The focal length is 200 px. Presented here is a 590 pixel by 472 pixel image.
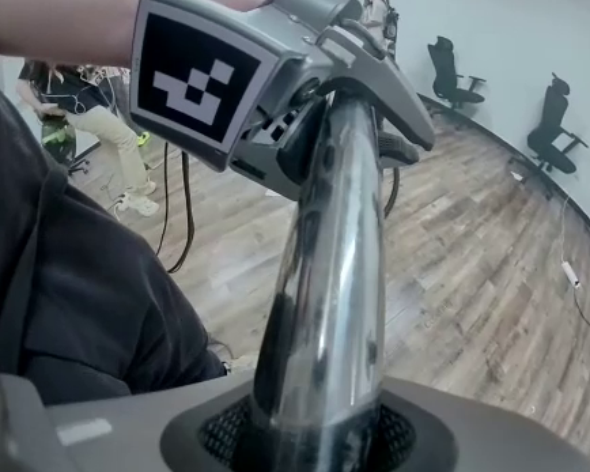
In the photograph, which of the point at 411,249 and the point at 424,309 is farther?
the point at 411,249

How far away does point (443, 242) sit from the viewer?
1.03 metres

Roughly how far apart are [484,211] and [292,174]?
5.707 feet

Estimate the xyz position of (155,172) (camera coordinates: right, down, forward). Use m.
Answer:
(-1.265, -0.616, 1.721)

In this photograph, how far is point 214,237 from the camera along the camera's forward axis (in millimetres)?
1153

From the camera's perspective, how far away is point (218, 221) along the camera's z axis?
123.2 centimetres

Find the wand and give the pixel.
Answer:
(325,270)

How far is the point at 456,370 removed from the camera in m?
0.61

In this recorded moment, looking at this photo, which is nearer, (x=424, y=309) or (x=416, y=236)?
(x=424, y=309)

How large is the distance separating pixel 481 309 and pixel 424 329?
0.38m

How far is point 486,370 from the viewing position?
22.70 inches

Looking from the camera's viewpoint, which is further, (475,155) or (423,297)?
(475,155)

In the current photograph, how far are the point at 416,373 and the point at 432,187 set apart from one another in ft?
4.19

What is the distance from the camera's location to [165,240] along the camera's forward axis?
3.872 feet

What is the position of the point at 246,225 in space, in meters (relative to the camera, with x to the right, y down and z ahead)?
(-0.277, -0.066, 1.188)

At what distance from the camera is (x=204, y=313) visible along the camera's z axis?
87.0 centimetres

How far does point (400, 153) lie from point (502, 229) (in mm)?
1666

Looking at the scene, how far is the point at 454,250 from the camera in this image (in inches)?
38.91
